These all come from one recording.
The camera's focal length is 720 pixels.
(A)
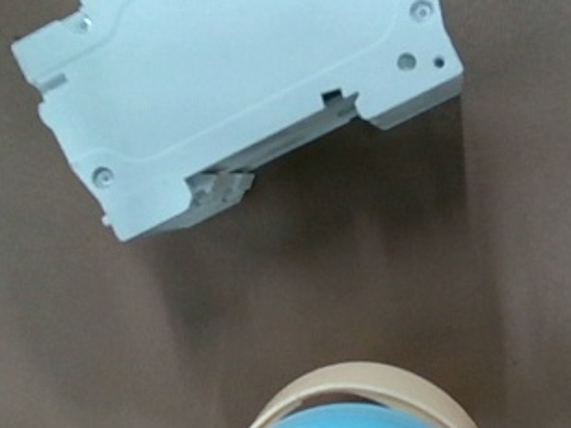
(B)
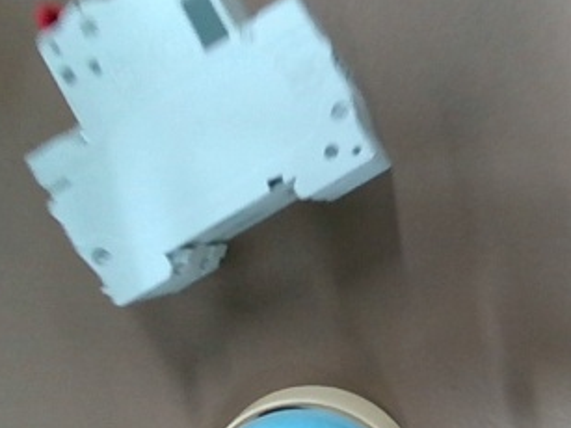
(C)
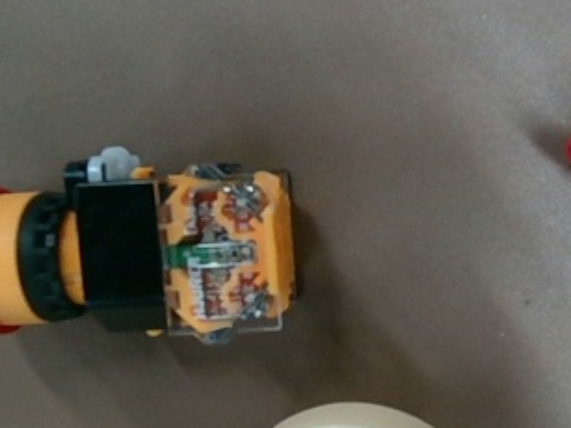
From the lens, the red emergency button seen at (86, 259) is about 15.1cm away.
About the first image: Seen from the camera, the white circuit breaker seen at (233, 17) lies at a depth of 13.5cm.
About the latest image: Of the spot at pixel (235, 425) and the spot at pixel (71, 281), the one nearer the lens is the spot at pixel (71, 281).
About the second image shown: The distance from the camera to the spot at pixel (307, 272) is 20.3cm.
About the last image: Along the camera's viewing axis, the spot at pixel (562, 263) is 16.0cm out.
